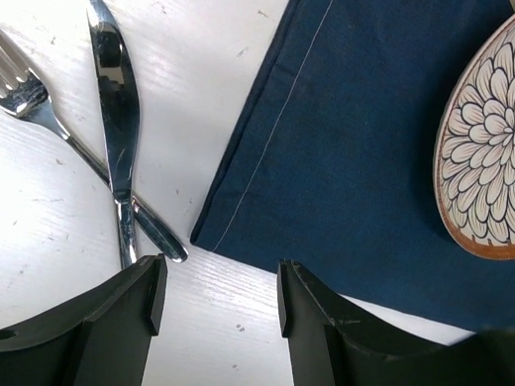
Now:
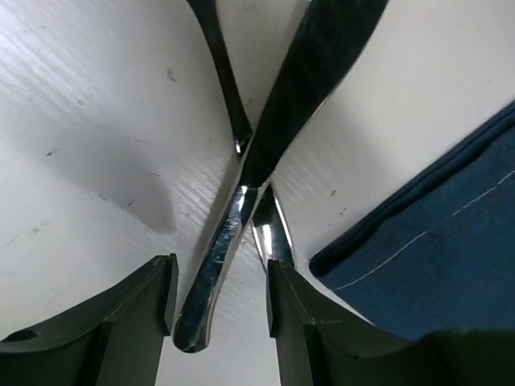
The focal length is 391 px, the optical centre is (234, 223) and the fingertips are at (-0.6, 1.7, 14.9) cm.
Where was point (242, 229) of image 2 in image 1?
[134, 228]
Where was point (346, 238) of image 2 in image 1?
[201, 215]
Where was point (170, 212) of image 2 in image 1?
[93, 235]
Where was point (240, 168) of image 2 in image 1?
[112, 195]
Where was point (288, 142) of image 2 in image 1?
[131, 172]
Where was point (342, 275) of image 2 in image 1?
[208, 237]
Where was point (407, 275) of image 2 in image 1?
[252, 224]
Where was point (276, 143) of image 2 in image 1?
[124, 174]
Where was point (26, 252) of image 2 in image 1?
[21, 288]
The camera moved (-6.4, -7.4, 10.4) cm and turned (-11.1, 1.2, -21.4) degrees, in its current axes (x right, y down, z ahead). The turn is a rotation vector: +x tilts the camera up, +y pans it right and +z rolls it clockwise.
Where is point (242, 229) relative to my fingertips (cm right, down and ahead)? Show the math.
Match in image 1: (134, 228)
Lens distortion: small
With the camera's turn undone = (134, 228) rotated by (11.1, -1.2, 21.4) degrees = (142, 113)
Disparity in y = 113 - 229 = -116 px
Pixels from centre = 113 - 223 = -110 px
Depth = (focal length * move down - pixels from centre * move ahead) / disparity = (391 * (-7.4) - (-110) * 10.4) / (-116) = (-2893.4 - (-1144)) / (-116) = -1749.4 / (-116) = 15.1 cm
Right of the camera = (x - centre x) * depth / focal length = (242 - 234) * 15.1 / 391 = 0.3 cm
Down from the camera = (y - centre y) * depth / focal length = (229 - 223) * 15.1 / 391 = 0.2 cm
Offset = (right, down, depth) - fingertips = (0.3, 0.2, 15.1) - (-0.6, 1.7, 14.9) = (0.9, -1.5, 0.2) cm
Would closing now pinch that exact spot? maybe
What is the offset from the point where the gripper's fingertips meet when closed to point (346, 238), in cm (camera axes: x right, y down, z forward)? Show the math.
Match in image 1: (201, 215)
Lens distortion: small
With the camera's turn undone = (201, 215) rotated by (11.1, -1.2, 21.4) degrees = (212, 126)
Disparity in x = 212 - 346 = -134 px
Pixels from centre = 212 - 234 = -22 px
Depth = (focal length * move right - pixels from centre * move ahead) / disparity = (391 * (-6.4) - (-22) * 10.4) / (-134) = (-2502.4 - (-228.8)) / (-134) = -2273.6 / (-134) = 17.0 cm
Right of the camera = (x - centre x) * depth / focal length = (346 - 234) * 17.0 / 391 = 4.9 cm
Down from the camera = (y - centre y) * depth / focal length = (238 - 223) * 17.0 / 391 = 0.7 cm
Offset = (right, down, depth) - fingertips = (4.9, 0.7, 17.0) - (-0.6, 1.7, 14.9) = (5.5, -1.0, 2.1) cm
Would closing now pinch that exact spot? no
